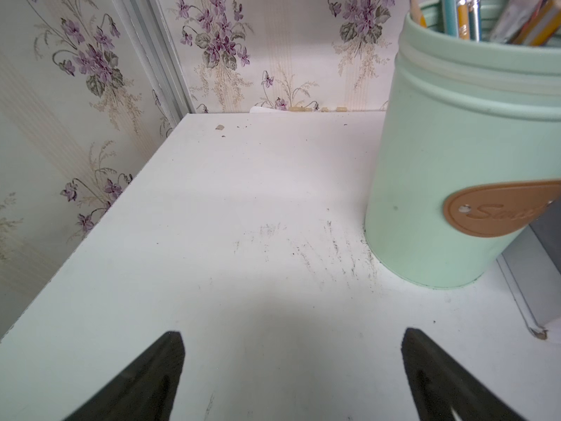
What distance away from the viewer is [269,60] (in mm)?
390

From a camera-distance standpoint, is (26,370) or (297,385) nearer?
(297,385)

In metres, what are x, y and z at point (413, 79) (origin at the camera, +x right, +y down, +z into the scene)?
(0.066, -0.061, 0.112)

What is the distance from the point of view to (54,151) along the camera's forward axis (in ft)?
0.938

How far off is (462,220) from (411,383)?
86mm

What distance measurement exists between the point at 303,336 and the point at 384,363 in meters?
0.056

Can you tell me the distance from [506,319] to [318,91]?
0.376 m

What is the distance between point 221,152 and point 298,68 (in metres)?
0.188

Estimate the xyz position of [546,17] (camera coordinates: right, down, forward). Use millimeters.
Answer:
(120, -82, 98)

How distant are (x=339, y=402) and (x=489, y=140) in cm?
15.7

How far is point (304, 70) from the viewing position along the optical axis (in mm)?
389

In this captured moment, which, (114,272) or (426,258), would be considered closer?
(426,258)

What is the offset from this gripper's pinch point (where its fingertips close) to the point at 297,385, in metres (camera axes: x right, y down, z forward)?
(0.006, 0.057, 0.059)

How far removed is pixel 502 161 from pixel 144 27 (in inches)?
18.75

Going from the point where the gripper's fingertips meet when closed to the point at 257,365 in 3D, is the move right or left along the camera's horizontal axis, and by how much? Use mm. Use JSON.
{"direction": "left", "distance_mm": 21}

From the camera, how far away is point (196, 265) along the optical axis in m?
0.226

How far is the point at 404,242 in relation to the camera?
0.544 ft

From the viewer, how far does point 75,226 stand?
312 mm

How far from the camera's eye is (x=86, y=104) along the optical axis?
318mm

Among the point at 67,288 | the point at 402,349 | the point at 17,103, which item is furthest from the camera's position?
the point at 17,103

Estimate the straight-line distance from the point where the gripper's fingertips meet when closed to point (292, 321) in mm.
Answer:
90

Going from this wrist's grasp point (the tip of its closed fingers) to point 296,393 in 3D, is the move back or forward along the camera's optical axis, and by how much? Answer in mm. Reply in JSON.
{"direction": "forward", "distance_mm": 56}

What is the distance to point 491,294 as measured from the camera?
17.1 cm

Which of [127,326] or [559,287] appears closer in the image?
[559,287]

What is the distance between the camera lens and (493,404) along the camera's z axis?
5.8cm

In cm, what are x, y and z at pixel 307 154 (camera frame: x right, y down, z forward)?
(3.7, -7.1, 31.7)

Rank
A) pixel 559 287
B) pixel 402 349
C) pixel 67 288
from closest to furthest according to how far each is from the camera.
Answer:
1. pixel 402 349
2. pixel 559 287
3. pixel 67 288
